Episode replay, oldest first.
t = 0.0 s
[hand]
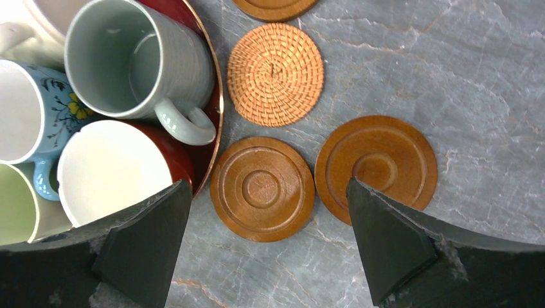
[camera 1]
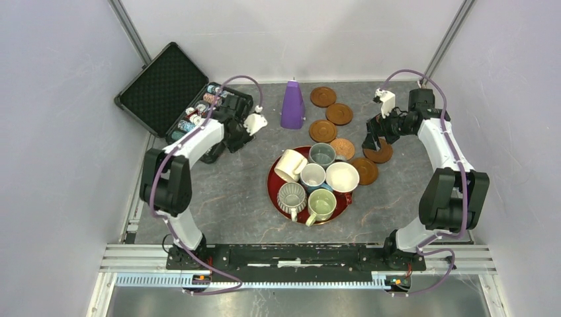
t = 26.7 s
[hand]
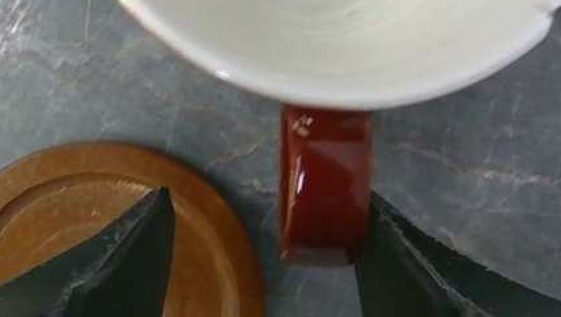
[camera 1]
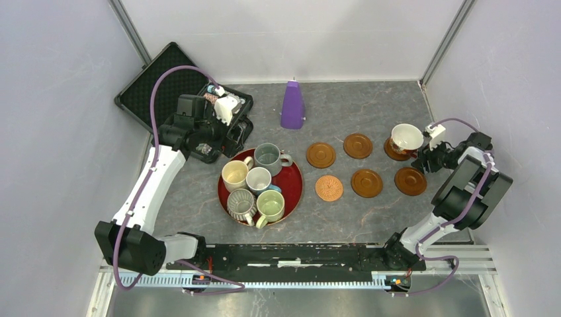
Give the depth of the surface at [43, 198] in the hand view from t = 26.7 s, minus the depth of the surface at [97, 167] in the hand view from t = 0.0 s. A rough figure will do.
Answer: -5 centimetres
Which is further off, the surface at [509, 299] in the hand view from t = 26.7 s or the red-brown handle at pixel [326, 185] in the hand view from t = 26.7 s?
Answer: the red-brown handle at pixel [326, 185] in the hand view from t = 26.7 s
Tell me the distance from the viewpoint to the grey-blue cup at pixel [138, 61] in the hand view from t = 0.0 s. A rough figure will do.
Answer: about 30 centimetres
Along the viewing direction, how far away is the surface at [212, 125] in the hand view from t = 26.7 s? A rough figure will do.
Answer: about 19 centimetres
